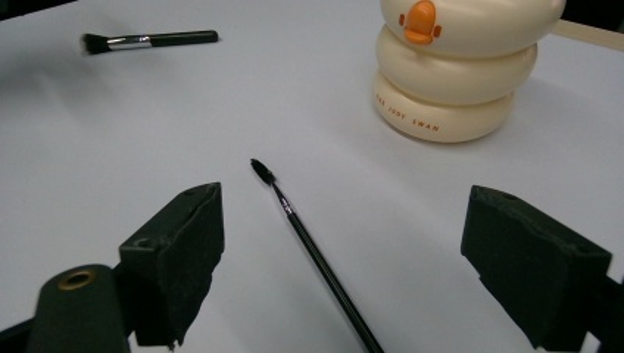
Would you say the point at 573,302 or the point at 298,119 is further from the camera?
the point at 298,119

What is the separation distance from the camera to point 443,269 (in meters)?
0.17

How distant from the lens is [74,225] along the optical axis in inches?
8.00

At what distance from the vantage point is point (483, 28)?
0.533 feet

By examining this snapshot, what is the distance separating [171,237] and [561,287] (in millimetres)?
81

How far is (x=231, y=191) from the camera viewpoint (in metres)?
0.21

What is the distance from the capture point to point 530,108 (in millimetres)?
249

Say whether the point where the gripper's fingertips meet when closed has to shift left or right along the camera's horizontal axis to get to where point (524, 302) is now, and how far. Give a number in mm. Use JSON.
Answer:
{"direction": "right", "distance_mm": 40}

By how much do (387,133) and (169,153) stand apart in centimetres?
16.5

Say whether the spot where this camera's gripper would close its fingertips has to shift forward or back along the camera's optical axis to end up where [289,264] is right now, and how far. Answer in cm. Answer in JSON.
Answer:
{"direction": "forward", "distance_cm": 6.3}

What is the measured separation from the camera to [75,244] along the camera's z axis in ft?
0.64

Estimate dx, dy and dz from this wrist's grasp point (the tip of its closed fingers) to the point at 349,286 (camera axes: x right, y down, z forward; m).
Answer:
(0.011, 0.050, 0.052)

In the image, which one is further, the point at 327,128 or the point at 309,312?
the point at 327,128

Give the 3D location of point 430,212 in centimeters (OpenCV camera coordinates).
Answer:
(7.1, 2.1, 19.0)

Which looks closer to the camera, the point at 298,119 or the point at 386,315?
the point at 386,315

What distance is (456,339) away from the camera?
5.67 inches

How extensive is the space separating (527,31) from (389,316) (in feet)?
0.53

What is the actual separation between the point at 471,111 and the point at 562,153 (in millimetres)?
75

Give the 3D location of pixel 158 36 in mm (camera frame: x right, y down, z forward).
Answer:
(-174, -159, 360)

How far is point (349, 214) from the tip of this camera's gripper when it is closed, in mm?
84

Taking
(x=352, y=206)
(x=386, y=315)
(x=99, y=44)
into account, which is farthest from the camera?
(x=99, y=44)

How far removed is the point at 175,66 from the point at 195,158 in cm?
14.7

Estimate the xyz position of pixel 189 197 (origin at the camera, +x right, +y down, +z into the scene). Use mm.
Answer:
(-33, 6, 85)

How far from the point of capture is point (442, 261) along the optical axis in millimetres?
169

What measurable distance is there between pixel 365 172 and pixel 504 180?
0.285 feet

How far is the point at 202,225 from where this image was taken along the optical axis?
8.1 cm

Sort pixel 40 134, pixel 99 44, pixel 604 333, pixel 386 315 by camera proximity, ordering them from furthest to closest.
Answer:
pixel 99 44 → pixel 40 134 → pixel 386 315 → pixel 604 333
